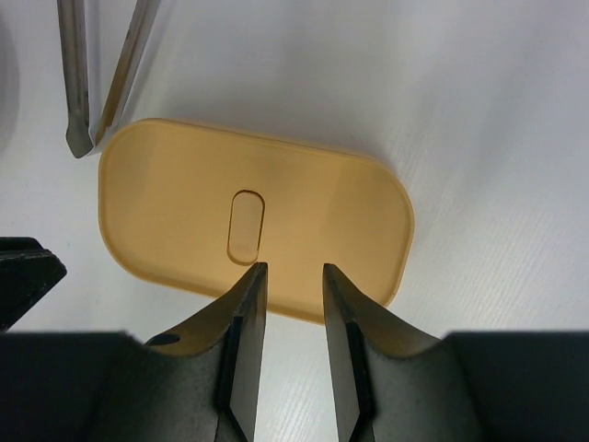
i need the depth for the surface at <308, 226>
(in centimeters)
20.4
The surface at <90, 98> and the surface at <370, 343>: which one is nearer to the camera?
surface at <370, 343>
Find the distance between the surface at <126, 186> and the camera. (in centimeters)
21.5
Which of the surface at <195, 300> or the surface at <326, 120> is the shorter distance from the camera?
surface at <326, 120>
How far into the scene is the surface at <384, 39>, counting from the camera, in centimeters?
21.4
